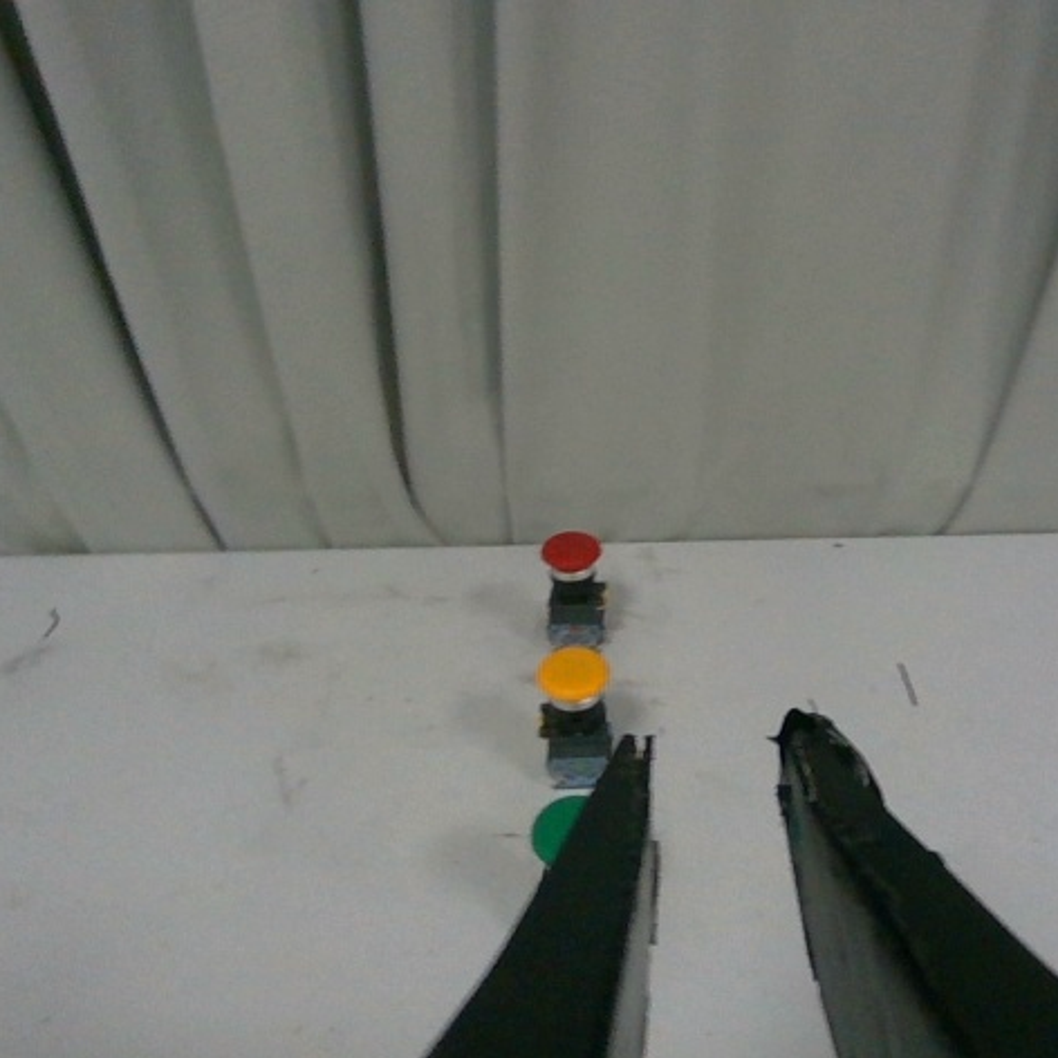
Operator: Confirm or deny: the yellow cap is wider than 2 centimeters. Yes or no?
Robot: yes
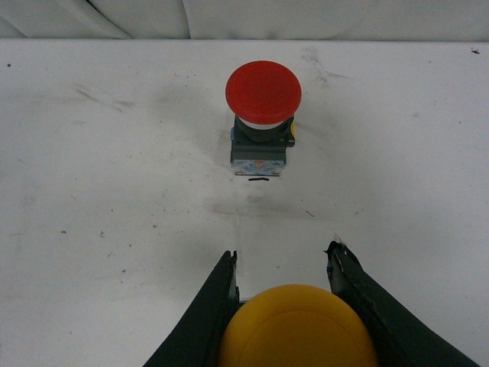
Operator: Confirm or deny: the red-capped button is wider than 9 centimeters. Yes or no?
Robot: no
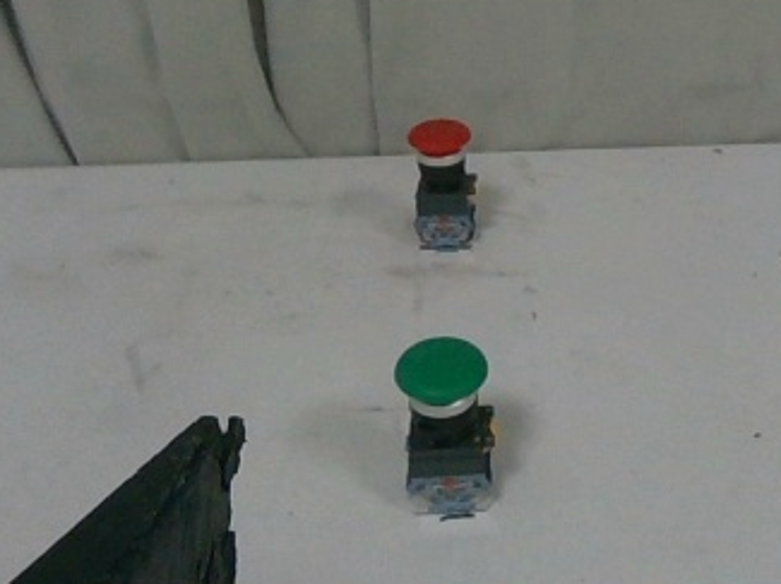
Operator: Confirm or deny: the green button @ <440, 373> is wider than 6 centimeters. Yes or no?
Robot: no
